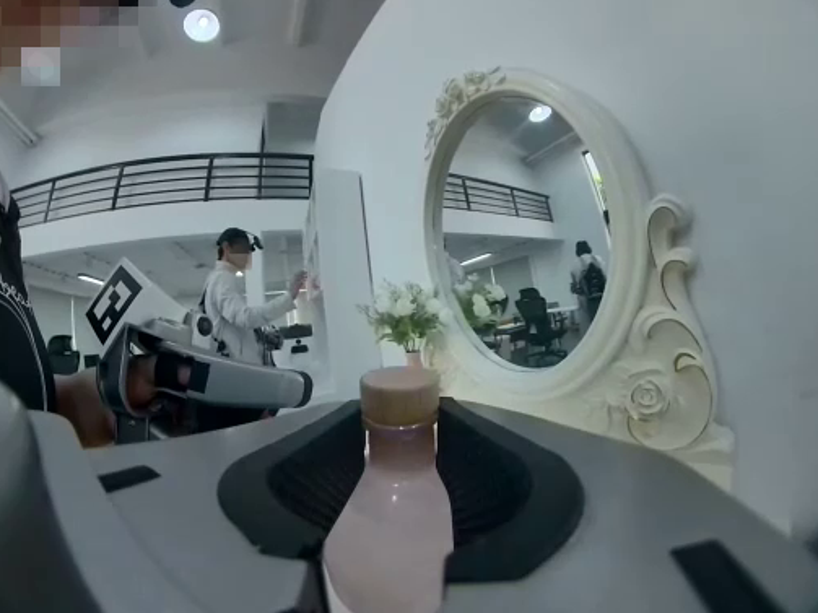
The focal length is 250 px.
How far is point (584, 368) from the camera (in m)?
0.301
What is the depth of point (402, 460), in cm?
9.5
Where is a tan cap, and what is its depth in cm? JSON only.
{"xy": [400, 397], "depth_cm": 9.0}
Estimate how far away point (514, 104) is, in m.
0.399
